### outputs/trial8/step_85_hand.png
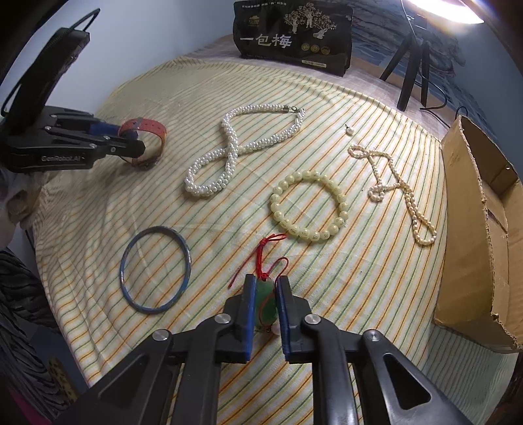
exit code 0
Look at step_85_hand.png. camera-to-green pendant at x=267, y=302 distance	0.11 metres.
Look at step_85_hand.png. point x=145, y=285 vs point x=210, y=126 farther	Point x=210, y=126.
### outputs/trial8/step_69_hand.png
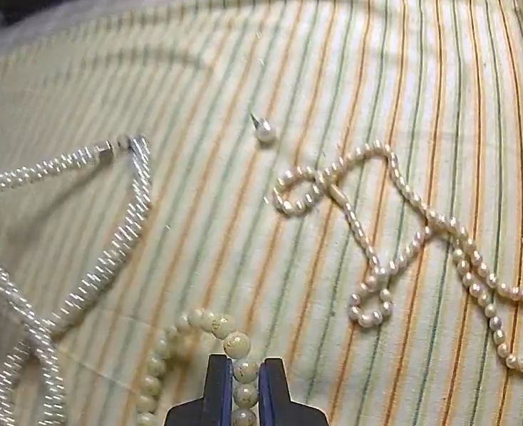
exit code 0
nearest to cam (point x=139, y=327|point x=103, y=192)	Point x=139, y=327.
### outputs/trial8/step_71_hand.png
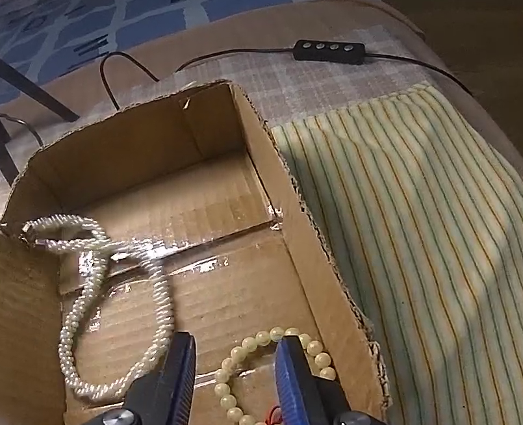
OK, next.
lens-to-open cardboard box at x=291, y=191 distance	0.19 metres.
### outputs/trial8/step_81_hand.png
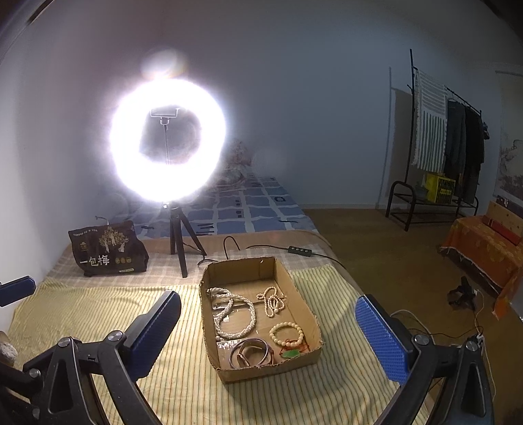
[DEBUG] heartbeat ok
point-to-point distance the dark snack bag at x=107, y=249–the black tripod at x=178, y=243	0.22 metres.
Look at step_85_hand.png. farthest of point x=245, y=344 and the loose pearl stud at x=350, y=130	The loose pearl stud at x=350, y=130.
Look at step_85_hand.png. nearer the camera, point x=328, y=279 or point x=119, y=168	Point x=328, y=279.
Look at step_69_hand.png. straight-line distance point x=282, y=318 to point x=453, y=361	0.06 metres.
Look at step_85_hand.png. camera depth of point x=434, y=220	0.14 metres.
